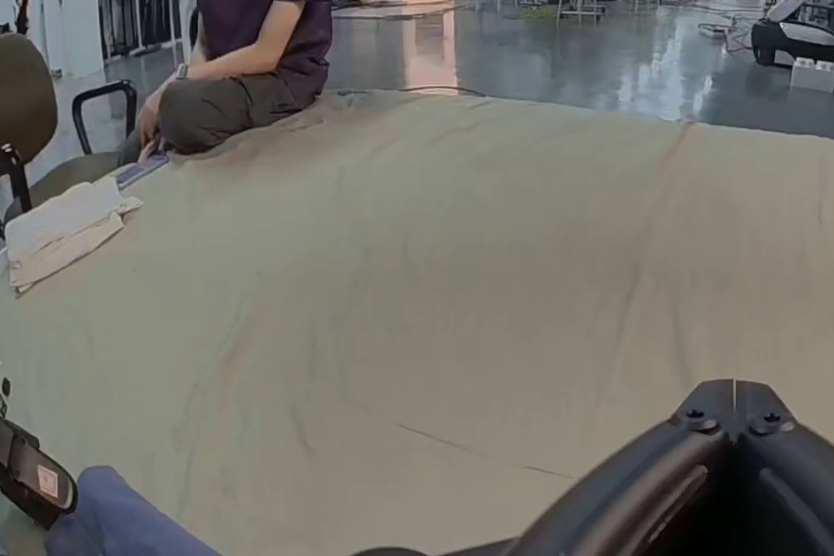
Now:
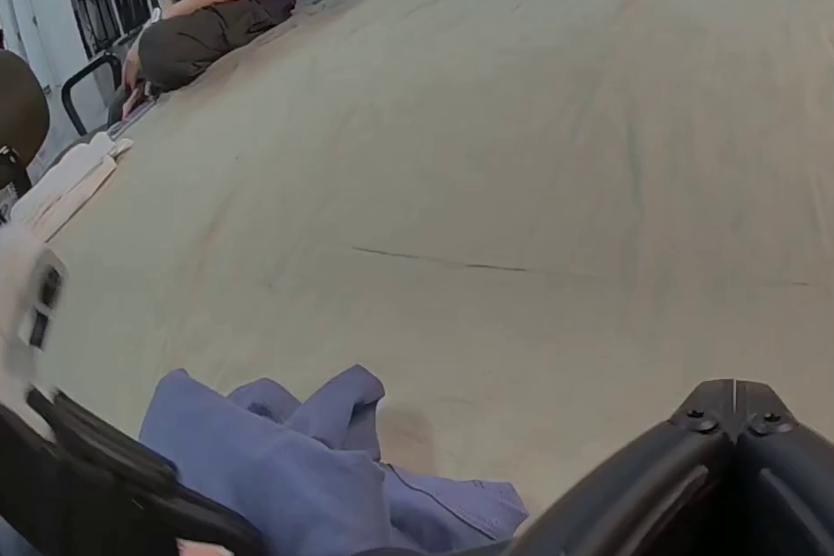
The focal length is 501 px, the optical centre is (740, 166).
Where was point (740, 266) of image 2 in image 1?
hidden
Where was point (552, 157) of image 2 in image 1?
[600, 352]
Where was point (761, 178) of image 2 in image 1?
[805, 394]
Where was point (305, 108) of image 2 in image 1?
[331, 231]
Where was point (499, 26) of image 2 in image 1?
[534, 175]
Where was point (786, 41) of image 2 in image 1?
[819, 230]
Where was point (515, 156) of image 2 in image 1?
[562, 346]
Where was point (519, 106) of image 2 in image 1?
[562, 284]
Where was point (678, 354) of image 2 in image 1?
out of view
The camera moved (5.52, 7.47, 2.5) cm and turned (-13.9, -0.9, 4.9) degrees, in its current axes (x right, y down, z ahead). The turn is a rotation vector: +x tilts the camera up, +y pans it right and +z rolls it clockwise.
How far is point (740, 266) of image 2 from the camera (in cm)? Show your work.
In image 1: hidden, so can't triangulate
Depth by eye: about 31.8 cm
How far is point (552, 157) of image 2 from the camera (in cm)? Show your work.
In image 1: (600, 352)
Lens distortion: too large to triangulate
Depth by eye: about 40.3 cm
